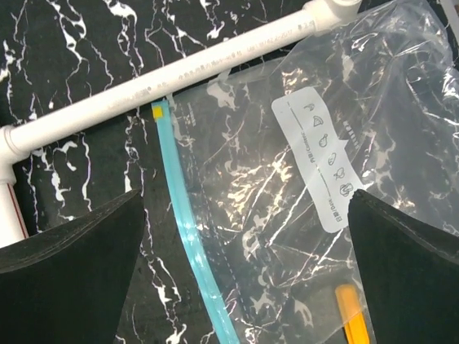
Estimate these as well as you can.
the orange stick near (x=350, y=312) depth (from camera): 29.9 centimetres.
the orange stick near (x=350, y=312) left-right relation to gripper: Right.
